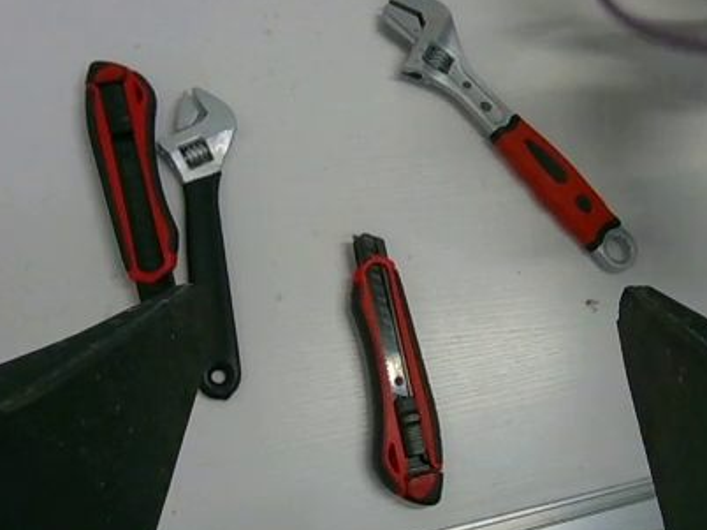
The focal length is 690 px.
Query: If I flick the red-handled adjustable wrench at pixel (507,127) sideways toward whichever left-or-right border of the image is closest, does it go left or right?
Result: right
Query: If the picture were reflected across its vertical centre line, is the red-handled adjustable wrench at pixel (507,127) then to the left or right of the black adjustable wrench at pixel (208,242)?
Result: left
